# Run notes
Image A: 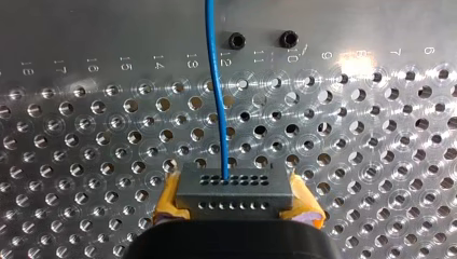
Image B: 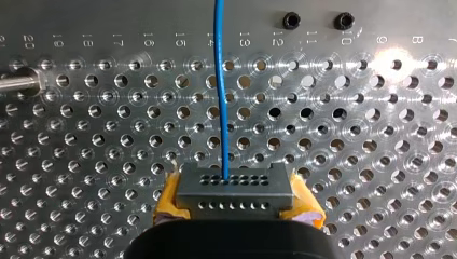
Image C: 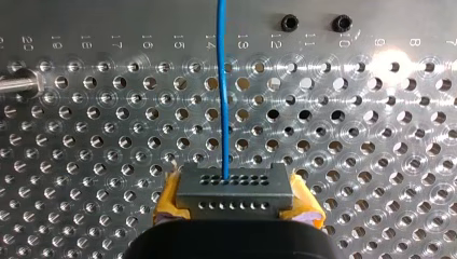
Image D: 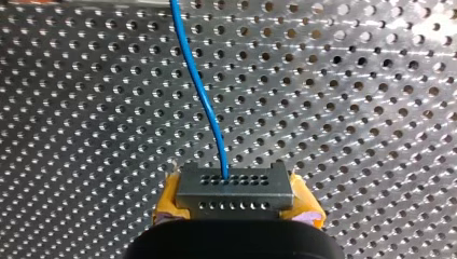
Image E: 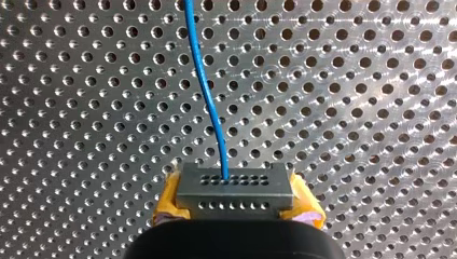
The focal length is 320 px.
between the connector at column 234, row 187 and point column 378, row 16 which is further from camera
point column 378, row 16
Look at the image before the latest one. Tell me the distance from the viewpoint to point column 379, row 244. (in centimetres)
approx. 33 centimeters
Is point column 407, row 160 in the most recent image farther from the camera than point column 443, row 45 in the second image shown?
yes
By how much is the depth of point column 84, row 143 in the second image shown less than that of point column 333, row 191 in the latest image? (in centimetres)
7 centimeters
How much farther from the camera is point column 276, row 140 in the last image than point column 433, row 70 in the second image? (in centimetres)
9 centimeters
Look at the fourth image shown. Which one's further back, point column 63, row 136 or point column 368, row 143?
point column 63, row 136
